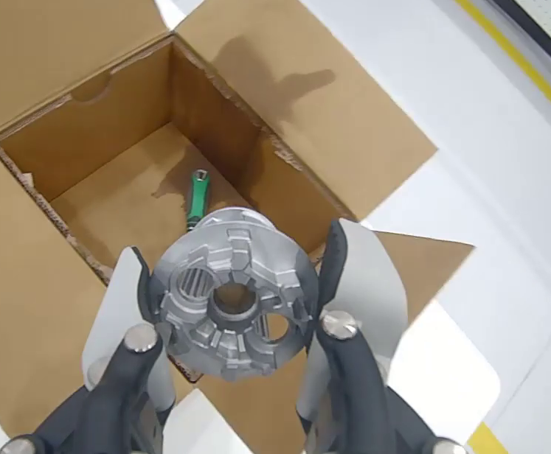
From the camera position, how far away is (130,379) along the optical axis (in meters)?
0.07

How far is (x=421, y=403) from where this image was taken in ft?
1.65

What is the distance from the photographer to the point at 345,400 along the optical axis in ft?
0.24

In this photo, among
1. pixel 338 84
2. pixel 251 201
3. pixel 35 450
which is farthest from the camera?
pixel 251 201

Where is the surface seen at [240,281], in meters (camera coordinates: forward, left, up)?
(0.105, 0.011, -0.017)

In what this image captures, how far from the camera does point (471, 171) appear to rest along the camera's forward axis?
1548 mm

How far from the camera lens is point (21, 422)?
0.746 ft

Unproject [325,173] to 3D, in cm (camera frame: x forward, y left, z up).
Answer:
(38.5, -5.1, 5.3)

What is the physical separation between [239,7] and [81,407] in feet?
1.42

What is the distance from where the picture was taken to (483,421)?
4.037 ft

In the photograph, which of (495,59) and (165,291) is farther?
(495,59)

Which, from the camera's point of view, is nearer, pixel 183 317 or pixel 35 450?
pixel 35 450

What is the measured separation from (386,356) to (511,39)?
2433mm

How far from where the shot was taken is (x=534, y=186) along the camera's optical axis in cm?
162.9

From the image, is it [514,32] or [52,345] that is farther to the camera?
[514,32]

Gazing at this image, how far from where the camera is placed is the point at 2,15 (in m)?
0.29

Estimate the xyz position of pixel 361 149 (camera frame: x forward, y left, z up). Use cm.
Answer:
(38.9, -9.0, 8.0)

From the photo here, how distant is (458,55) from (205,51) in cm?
179.0

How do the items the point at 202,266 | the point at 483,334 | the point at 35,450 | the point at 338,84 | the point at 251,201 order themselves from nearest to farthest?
the point at 35,450, the point at 202,266, the point at 338,84, the point at 251,201, the point at 483,334

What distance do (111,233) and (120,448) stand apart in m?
0.44

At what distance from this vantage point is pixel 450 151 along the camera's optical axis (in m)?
1.55

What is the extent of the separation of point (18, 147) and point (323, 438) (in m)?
0.40

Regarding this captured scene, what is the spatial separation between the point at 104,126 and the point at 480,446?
1471 millimetres
